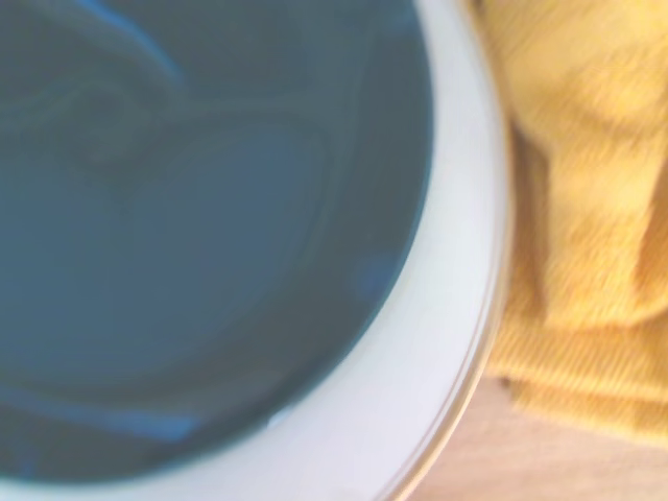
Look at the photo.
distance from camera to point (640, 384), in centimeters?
The depth is 20 centimeters.
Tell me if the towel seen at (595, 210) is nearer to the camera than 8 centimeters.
No
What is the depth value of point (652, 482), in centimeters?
Point (652, 482) sits about 21 centimeters away.
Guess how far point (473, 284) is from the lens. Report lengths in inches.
8 inches or so.
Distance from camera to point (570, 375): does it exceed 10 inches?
No
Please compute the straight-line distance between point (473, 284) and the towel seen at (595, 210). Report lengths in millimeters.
approx 42 millimeters
